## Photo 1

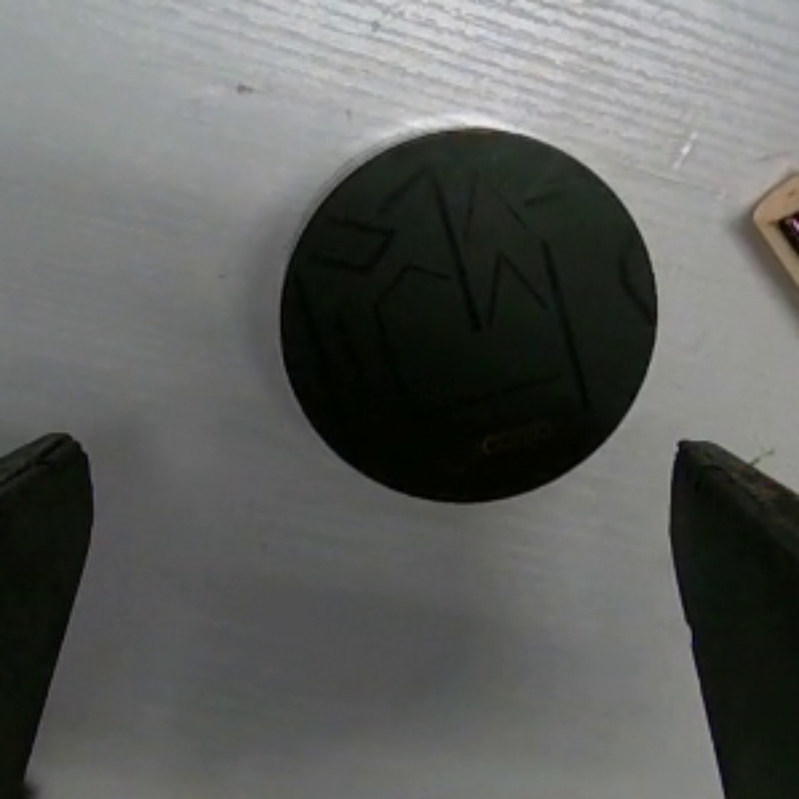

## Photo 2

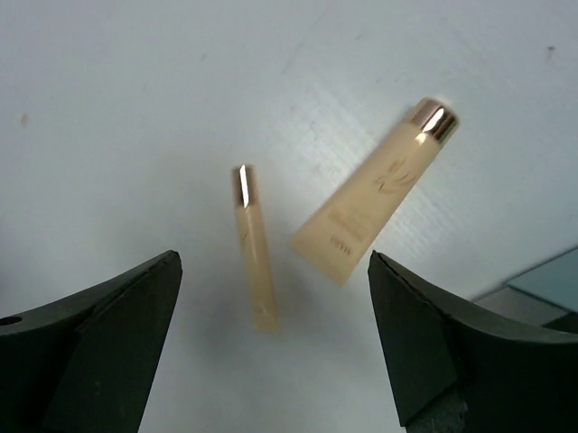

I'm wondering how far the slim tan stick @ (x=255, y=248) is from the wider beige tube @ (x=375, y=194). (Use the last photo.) 3.7 in
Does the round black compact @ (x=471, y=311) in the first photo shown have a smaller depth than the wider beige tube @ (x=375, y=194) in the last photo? yes
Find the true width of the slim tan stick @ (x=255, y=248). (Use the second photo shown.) 0.8 in
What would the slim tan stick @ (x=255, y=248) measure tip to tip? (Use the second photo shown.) 4.9 in
